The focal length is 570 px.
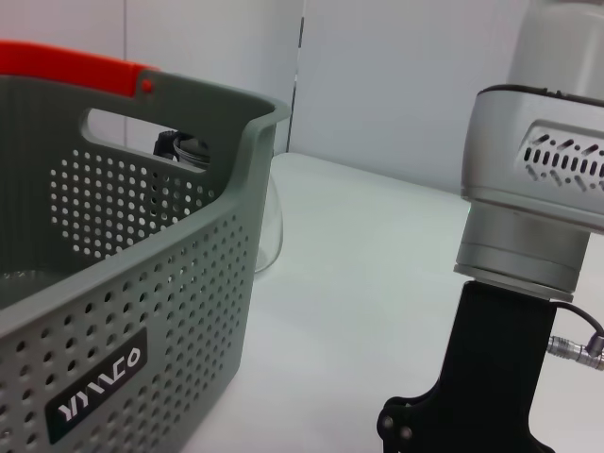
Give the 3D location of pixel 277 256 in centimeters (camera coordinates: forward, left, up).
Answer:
(57.8, 1.8, -2.6)

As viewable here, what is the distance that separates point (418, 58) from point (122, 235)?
55.0 centimetres

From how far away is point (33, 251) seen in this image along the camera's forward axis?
0.47 metres

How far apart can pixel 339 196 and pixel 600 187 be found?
546 millimetres

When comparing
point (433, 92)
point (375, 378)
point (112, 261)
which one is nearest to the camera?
point (112, 261)

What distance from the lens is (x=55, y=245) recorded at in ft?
1.55

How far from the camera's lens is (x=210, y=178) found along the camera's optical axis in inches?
15.85

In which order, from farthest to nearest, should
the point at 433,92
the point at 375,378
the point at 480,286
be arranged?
the point at 433,92
the point at 375,378
the point at 480,286

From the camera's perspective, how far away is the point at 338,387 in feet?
1.35

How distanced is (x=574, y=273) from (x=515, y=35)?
0.62 meters

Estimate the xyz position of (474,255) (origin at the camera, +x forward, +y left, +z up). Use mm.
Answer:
(265, -82, -12)

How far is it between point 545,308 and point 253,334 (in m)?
0.25

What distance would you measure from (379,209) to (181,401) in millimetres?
486

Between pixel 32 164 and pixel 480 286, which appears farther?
pixel 32 164

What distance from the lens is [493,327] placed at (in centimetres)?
25.8

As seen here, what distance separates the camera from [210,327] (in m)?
0.33

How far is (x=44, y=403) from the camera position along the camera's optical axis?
0.697ft

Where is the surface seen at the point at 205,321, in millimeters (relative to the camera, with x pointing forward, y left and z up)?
(316, 49, -50)

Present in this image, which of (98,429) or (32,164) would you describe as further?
(32,164)

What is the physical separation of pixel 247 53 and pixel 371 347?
0.45 metres

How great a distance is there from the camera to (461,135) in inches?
33.28

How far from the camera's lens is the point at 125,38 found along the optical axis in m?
0.55

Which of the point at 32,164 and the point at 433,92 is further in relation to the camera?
the point at 433,92
